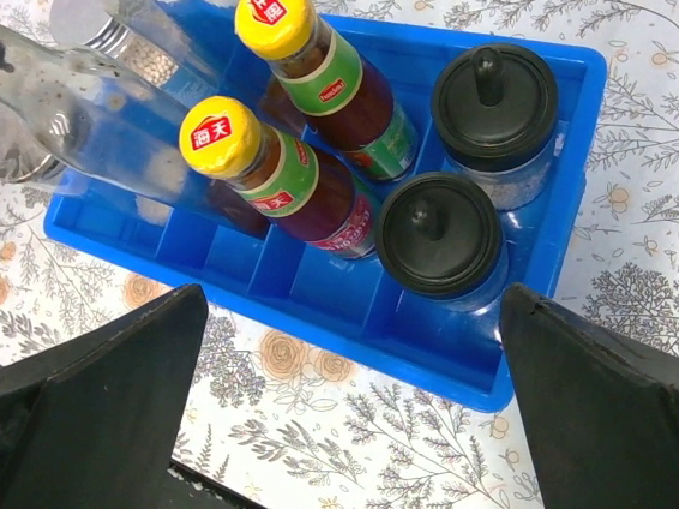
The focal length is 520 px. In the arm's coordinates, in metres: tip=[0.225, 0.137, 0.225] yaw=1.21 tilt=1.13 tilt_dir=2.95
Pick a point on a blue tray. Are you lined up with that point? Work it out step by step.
Blue tray: at (324, 298)
Going straight down, the gripper lands at: (463, 322)
Gap right in the picture ~ -0.099 m
Gap up in the picture ~ 0.019 m
Picture right, in the arm's axes = (cos(yaw), sin(yaw)) = (cos(1.21), sin(1.21)) = (0.353, 0.936)
Picture up, in the arm's axes = (-sin(yaw), cos(yaw)) = (-0.936, 0.353)
Move = gap right * picture right + gap up * picture up = -0.099 * (0.353, 0.936) + 0.019 * (-0.936, 0.353) = (-0.053, -0.086) m
Target = tip + move = (0.225, 0.137) + (-0.053, -0.086) = (0.172, 0.051) m
Length of the move = sqrt((-0.053)**2 + (-0.086)**2) = 0.101 m
Lined up (within 0.02 m)? 0.101 >= 0.02, so no
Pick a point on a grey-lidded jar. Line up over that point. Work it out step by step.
Grey-lidded jar: at (494, 91)
Going straight down, the gripper lands at: (463, 322)
Gap right in the picture ~ 0.039 m
Gap up in the picture ~ 0.099 m
Picture right, in the arm's axes = (cos(yaw), sin(yaw)) = (cos(1.21), sin(1.21)) = (0.353, 0.936)
Picture up, in the arm's axes = (-sin(yaw), cos(yaw)) = (-0.936, 0.353)
Move = gap right * picture right + gap up * picture up = 0.039 * (0.353, 0.936) + 0.099 * (-0.936, 0.353) = (-0.079, 0.071) m
Target = tip + move = (0.225, 0.137) + (-0.079, 0.071) = (0.146, 0.208) m
Length of the move = sqrt((-0.079)**2 + 0.071**2) = 0.106 m
Already lined up (within 0.02 m)? 0.106 >= 0.02, so no
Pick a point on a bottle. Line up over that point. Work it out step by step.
Bottle: at (335, 85)
Going straight down, the gripper lands at: (463, 322)
Gap right in the picture ~ -0.034 m
Gap up in the picture ~ 0.107 m
Picture right, in the arm's axes = (cos(yaw), sin(yaw)) = (cos(1.21), sin(1.21)) = (0.353, 0.936)
Picture up, in the arm's axes = (-sin(yaw), cos(yaw)) = (-0.936, 0.353)
Move = gap right * picture right + gap up * picture up = -0.034 * (0.353, 0.936) + 0.107 * (-0.936, 0.353) = (-0.112, 0.006) m
Target = tip + move = (0.225, 0.137) + (-0.112, 0.006) = (0.113, 0.143) m
Length of the move = sqrt((-0.112)**2 + 0.006**2) = 0.112 m
Already lined up (within 0.02 m)? 0.112 >= 0.02, so no
